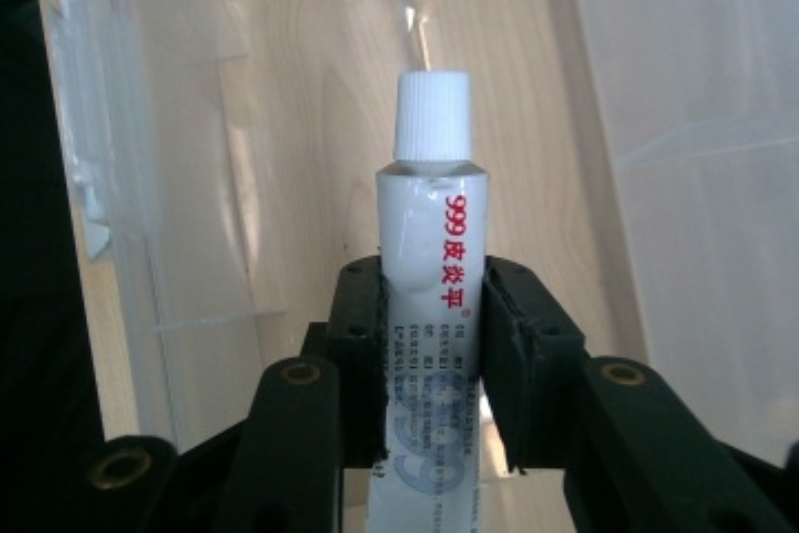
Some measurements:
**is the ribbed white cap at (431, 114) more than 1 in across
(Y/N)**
N

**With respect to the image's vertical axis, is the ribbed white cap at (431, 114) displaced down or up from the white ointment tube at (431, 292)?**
up

